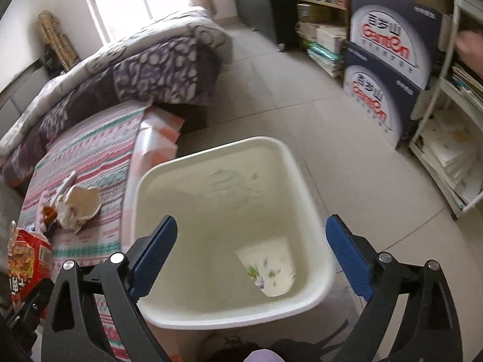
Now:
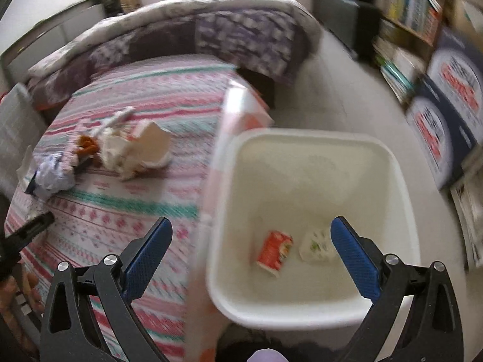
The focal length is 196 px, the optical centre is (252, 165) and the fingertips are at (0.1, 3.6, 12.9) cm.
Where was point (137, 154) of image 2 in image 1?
[76, 213]
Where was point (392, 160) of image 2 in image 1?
[282, 150]
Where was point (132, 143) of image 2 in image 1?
[68, 206]
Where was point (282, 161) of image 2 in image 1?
[189, 184]
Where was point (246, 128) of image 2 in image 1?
[150, 166]
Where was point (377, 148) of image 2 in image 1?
[268, 144]
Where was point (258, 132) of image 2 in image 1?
[155, 168]
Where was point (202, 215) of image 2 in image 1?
[122, 247]
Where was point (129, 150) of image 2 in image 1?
[70, 211]
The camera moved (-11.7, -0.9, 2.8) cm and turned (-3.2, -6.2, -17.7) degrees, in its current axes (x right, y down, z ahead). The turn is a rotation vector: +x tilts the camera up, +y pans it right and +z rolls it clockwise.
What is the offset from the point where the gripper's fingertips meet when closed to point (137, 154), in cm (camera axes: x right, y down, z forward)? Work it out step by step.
Same point in image 1: (76, 213)
Lens distortion: too large to triangulate
Depth by eye ≈ 19.8 cm
Right of the camera ≈ -13.3 cm
Down from the camera ≈ -1.2 cm
Offset = (right, down, depth) - fingertips = (-13.3, -1.2, 19.8) - (0.1, 3.6, 12.9) = (-13.4, -4.8, 6.9) cm
Would the fingertips close on that exact spot? no
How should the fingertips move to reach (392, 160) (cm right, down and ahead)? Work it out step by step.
Same point in image 1: (282, 150)
Lens distortion: too large to triangulate
Depth by eye ≈ 21.9 cm
Right of the camera ≈ 19.1 cm
Down from the camera ≈ -0.8 cm
Offset = (right, down, depth) - fingertips = (19.1, -0.8, 21.9) - (0.1, 3.6, 12.9) = (19.0, -4.4, 9.0) cm
Would the fingertips close on that exact spot? no
